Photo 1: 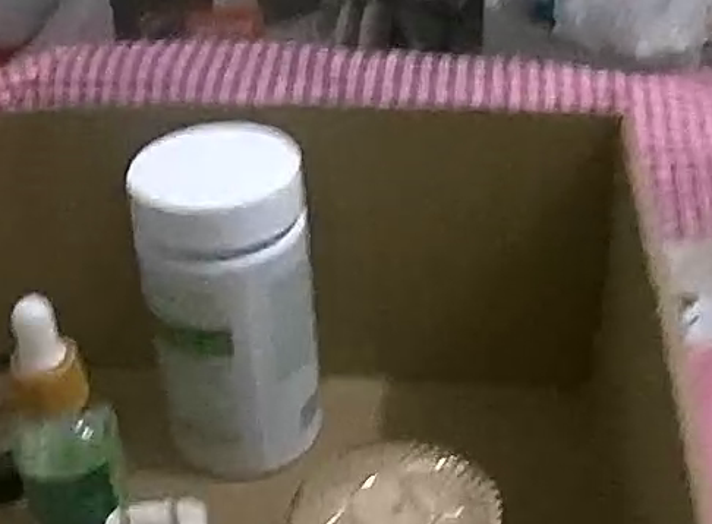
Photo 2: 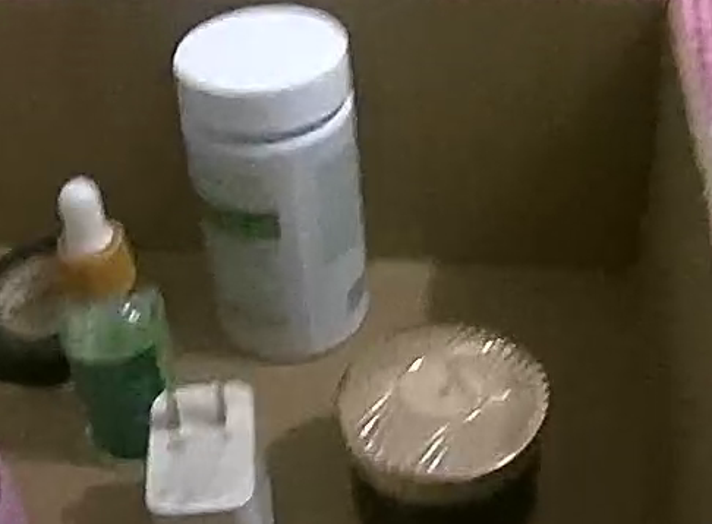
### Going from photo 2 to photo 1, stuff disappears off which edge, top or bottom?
bottom

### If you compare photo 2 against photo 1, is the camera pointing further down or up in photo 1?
up

